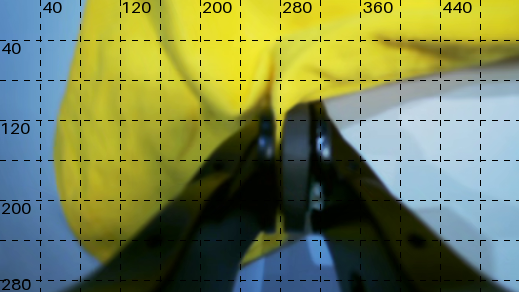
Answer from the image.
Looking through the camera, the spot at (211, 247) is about 74 mm away.
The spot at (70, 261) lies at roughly 227 mm from the camera.
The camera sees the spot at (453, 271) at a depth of 54 mm.
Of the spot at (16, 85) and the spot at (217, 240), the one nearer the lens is the spot at (217, 240).
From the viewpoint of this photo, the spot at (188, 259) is 64 mm away.
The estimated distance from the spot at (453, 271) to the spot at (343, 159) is 39 mm.
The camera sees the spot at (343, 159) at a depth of 86 mm.
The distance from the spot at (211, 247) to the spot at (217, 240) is 3 mm.
